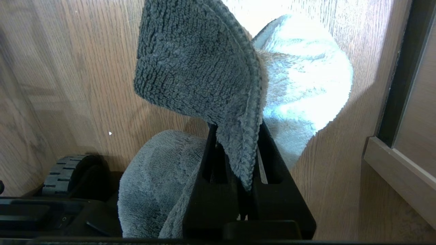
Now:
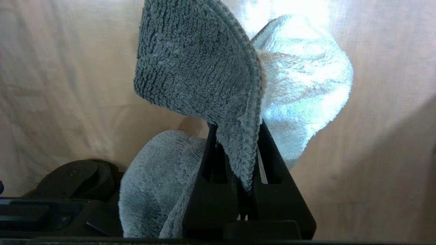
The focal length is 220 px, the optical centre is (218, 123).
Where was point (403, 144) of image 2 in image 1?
[332, 146]
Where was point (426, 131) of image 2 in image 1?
[354, 134]
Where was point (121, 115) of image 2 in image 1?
[50, 109]
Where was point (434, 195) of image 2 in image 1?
[368, 199]
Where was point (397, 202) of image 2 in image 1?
[333, 205]
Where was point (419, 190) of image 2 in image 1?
[354, 193]
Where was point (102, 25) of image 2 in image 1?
[19, 18]
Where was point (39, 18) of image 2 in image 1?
out of view
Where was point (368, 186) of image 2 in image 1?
[303, 188]
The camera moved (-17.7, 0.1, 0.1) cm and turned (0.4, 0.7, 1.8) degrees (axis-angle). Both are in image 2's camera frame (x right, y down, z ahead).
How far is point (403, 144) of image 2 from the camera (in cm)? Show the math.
Same point in image 1: (332, 146)
Lens distortion: small
Corrected for the turn = (332, 146) rotated by (-0.4, -0.7, -1.8) degrees = (329, 144)
Shift in x = 329 - 403 = -74 px
Pixels from centre = 329 - 218 = 111 px
Depth = (focal length * move right - pixels from centre * move ahead) / shift = (220 * (-17.7) - 111 * 0.1) / (-74) = (-3894 - 11.1) / (-74) = -3905.1 / (-74) = 52.8 cm
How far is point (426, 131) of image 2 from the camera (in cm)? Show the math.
Same point in image 1: (354, 134)
Lens distortion: too large to triangulate
Depth by eye ~ 50.2 cm
